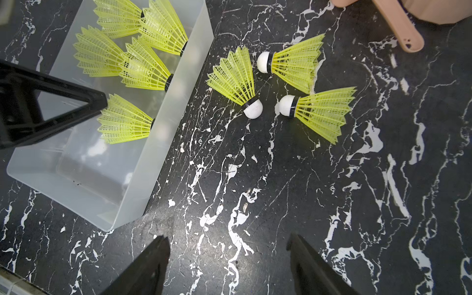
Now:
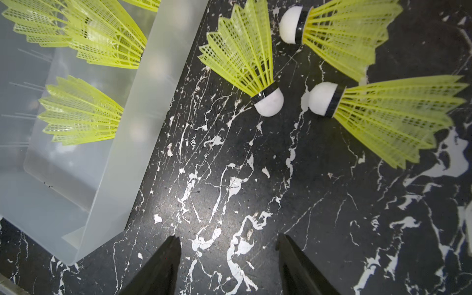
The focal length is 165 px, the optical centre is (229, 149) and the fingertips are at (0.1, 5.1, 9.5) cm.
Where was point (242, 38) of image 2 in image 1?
[234, 69]
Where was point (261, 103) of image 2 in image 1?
[247, 109]
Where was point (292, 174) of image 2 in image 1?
[273, 159]
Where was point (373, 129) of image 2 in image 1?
[316, 119]
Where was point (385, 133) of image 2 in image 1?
[322, 120]
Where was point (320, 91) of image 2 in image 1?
[285, 100]
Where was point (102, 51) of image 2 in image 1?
[140, 77]
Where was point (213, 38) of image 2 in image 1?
[217, 69]
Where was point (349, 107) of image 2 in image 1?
[302, 108]
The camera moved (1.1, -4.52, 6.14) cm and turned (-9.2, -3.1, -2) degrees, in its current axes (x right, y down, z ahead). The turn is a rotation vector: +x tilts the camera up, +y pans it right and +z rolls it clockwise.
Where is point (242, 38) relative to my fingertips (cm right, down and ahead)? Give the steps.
Same point in image 1: (234, 69)
Lens distortion: small
Corrected for the turn = (234, 69) rotated by (9.2, 3.1, 2) degrees = (248, 33)
Shift in x = 248 - 242 = 6 px, too small to triangulate
Depth ~ 12.0 cm
Right of the camera ~ 1.0 cm
Down from the camera ~ -7.5 cm
Offset = (right, down, depth) - fingertips = (1.0, -7.5, 12.0) - (0.1, 5.1, 9.5) = (0.9, -12.6, 2.5) cm
Would closing now pinch that exact spot? no
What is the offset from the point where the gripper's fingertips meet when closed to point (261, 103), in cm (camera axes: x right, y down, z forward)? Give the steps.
Same point in image 1: (247, 109)
Lens distortion: small
Corrected for the turn = (247, 109) rotated by (9.2, 3.1, 2) degrees = (259, 80)
Shift in y = 80 - 103 = -23 px
Pixels from centre = 80 - 149 = -69 px
Depth = (focal length * move down - pixels from centre * move ahead) / shift = (165 * (-4.52) - (-69) * 6.14) / (-23) = (-745.8 - (-423.66)) / (-23) = -322.14 / (-23) = 14.0 cm
Right of the camera ~ 2.7 cm
Down from the camera ~ -3.6 cm
Offset = (right, down, depth) - fingertips = (2.7, -3.6, 14.0) - (0.1, 5.1, 9.5) = (2.6, -8.7, 4.5) cm
Would closing now pinch that exact spot? no
